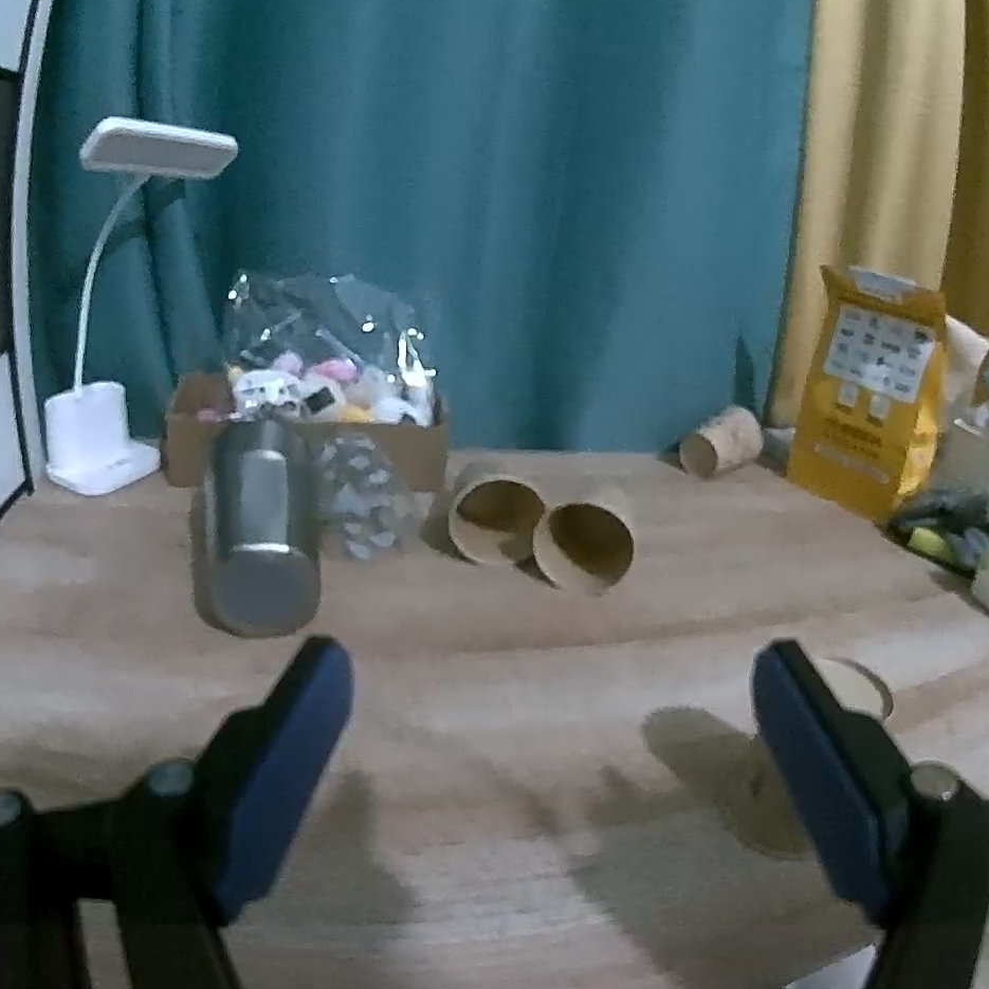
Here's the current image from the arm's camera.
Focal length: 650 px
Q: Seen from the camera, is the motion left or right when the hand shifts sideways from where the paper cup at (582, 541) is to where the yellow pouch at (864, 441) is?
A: Right
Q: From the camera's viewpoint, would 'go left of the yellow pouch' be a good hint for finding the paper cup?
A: Yes
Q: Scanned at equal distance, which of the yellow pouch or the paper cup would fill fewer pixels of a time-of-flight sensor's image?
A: The paper cup
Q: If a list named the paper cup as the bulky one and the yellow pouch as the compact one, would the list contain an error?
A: Yes
